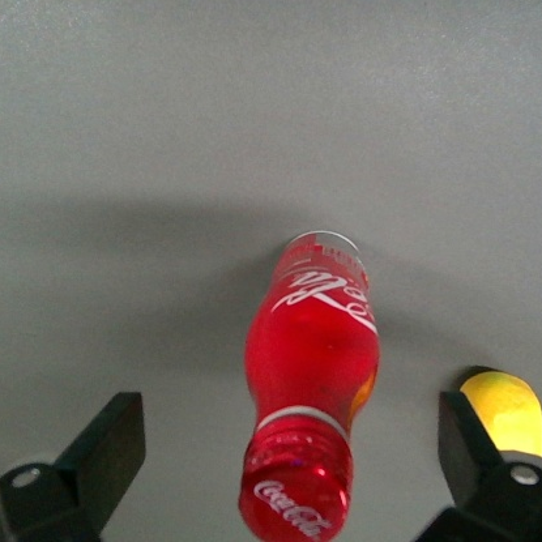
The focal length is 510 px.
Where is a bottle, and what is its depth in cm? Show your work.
Pixel: (312, 353)
Endpoints: (248, 384), (371, 389)
Size in the image = √((371 - 248)² + (389 - 384)²) = 123 px
Real size ≈ 3.8 cm
Depth = focal length × real size / size in the image = 510 × 3.8 / 123 = 15.8 cm
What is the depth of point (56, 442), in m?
0.323
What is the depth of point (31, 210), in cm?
29.1
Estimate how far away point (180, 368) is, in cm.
31.0
